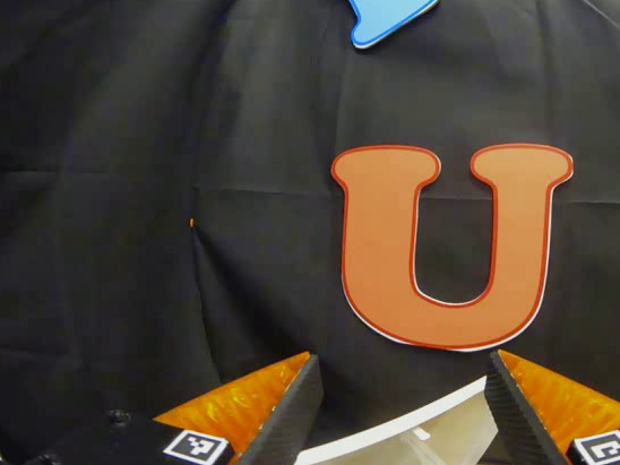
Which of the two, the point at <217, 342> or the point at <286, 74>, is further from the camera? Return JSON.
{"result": "point at <217, 342>"}
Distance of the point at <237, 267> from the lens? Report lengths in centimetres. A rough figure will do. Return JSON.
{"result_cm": 55}
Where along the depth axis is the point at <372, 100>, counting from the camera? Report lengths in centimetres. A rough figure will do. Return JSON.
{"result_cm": 46}
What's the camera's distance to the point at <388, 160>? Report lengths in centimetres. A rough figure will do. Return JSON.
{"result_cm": 44}
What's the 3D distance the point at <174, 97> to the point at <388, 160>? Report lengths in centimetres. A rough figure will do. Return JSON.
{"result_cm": 37}
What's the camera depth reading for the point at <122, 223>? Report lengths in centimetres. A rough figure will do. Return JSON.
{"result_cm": 49}
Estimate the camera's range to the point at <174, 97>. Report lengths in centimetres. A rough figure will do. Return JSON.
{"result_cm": 52}
